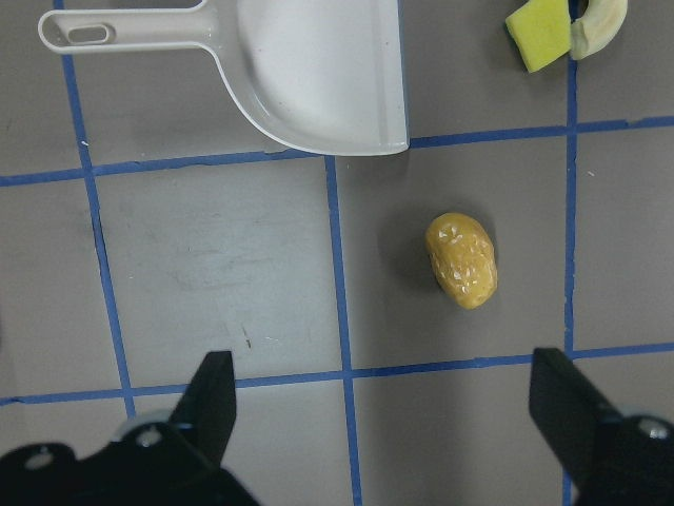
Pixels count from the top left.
The camera is separated from point (384,304) by 49.9 centimeters.
The range from the camera to point (245,127) is 47.8 centimeters.
The distance between the lens and point (190,212) is 48.6 centimeters.
Point (371,448) appears at a camera distance of 51.4 centimeters.
The depth of point (619,278) is 50.1 centimeters.
Point (347,92) is at a depth of 46.2 centimeters.
Seen from the camera, point (608,334) lies at a depth of 50.6 centimeters.
